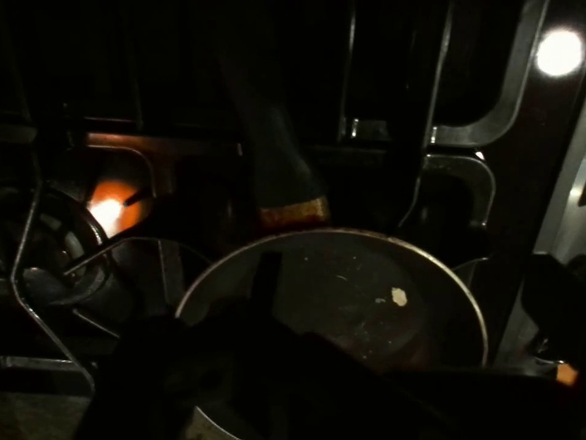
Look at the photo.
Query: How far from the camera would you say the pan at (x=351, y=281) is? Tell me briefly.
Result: Somewhere near 0.300 m.
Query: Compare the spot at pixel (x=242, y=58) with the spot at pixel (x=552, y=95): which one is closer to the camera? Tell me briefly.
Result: Going with the spot at pixel (x=242, y=58).
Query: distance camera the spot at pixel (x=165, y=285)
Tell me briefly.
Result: Depth: 0.358 m.
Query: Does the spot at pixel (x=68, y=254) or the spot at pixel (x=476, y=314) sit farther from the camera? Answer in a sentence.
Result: That would be the spot at pixel (x=68, y=254).
